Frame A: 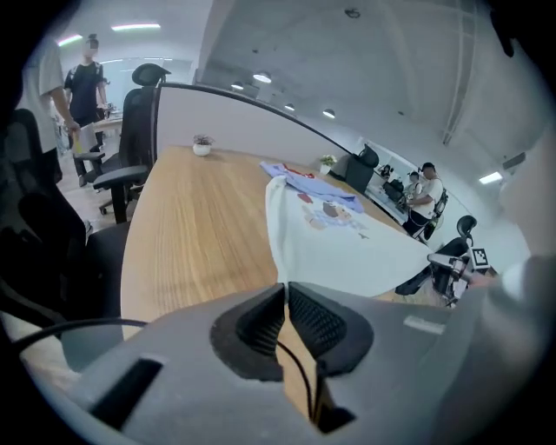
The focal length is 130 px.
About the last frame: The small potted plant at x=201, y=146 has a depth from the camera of 37.1 cm.
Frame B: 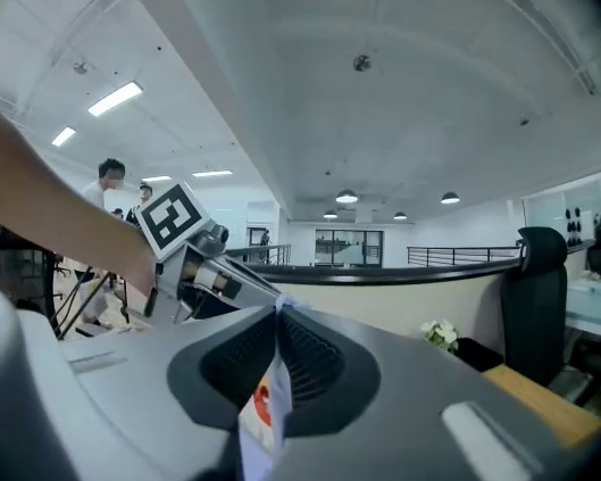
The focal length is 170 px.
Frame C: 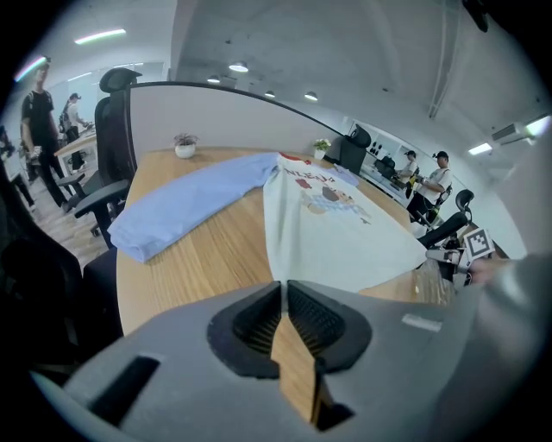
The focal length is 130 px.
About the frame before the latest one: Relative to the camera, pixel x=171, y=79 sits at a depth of 159.2 cm.
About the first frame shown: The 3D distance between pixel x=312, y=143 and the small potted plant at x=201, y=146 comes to 69.2 cm.
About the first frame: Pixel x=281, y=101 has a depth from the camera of 510.1 cm.
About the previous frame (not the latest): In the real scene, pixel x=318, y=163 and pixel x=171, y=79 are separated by 392.3 cm, point to point.
